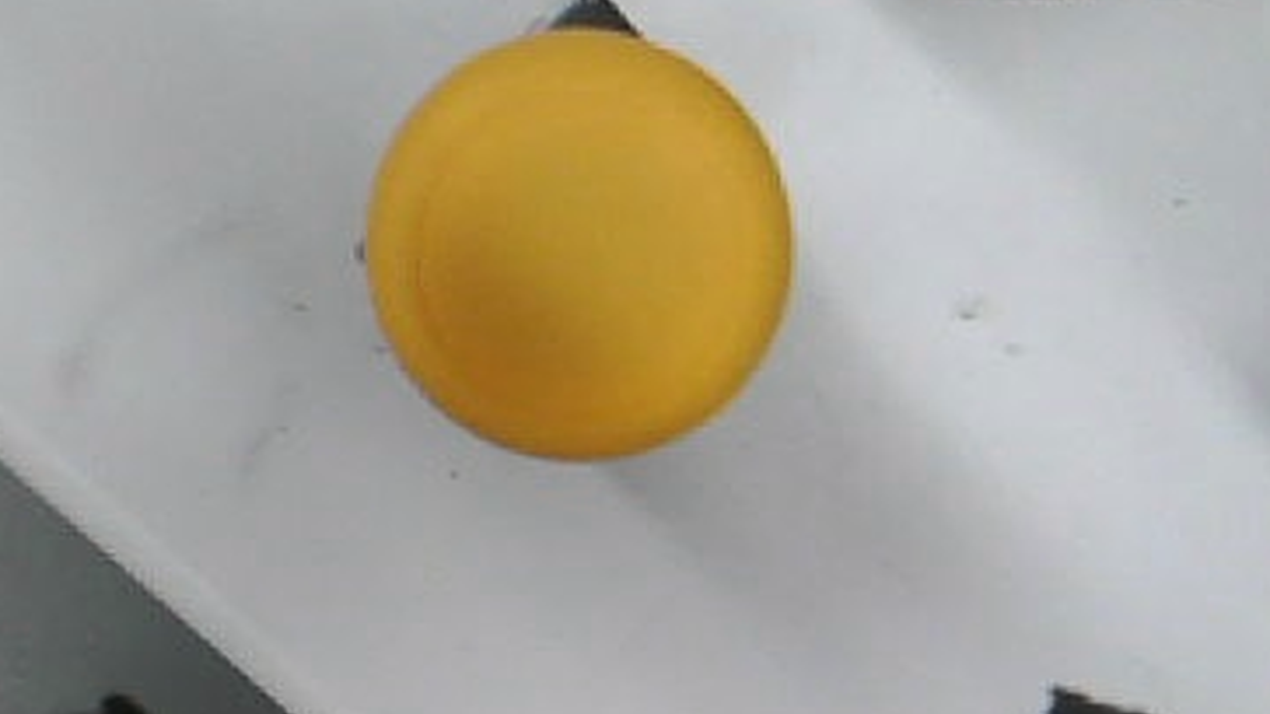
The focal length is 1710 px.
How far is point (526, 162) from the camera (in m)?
0.148
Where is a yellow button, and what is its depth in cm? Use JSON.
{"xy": [579, 239], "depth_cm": 15.0}
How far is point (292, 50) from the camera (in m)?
0.217
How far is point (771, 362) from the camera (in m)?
0.231
